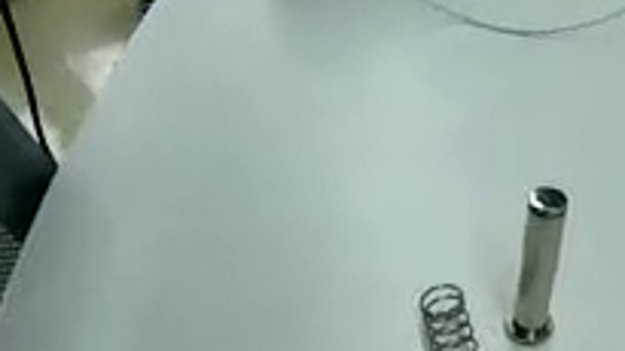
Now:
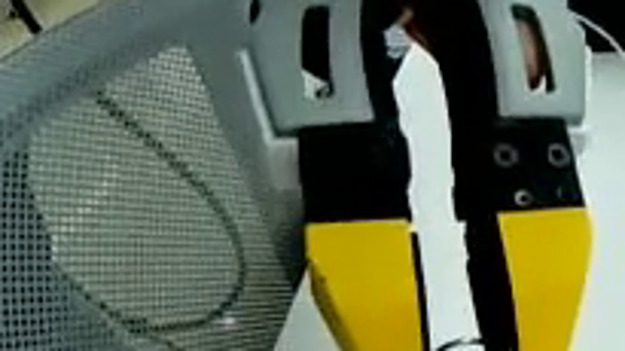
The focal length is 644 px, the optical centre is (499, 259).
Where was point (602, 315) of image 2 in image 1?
[371, 172]
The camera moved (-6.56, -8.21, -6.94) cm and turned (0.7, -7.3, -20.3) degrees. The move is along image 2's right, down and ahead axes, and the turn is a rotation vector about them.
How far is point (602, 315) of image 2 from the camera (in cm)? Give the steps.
Same point in image 1: (371, 172)
Lens distortion: small
Corrected for the turn = (371, 172) rotated by (-0.7, 7.3, 20.3) degrees = (489, 157)
Shift in y = 157 - 315 = -158 px
Pixels from centre = 157 - 259 = -102 px
Depth = (focal length * move down - pixels from centre * move ahead) / shift = (644 * (-8.21) - (-102) * (-6.94)) / (-158) = (-5287.24 - 707.88) / (-158) = -5995.12 / (-158) = 37.9 cm
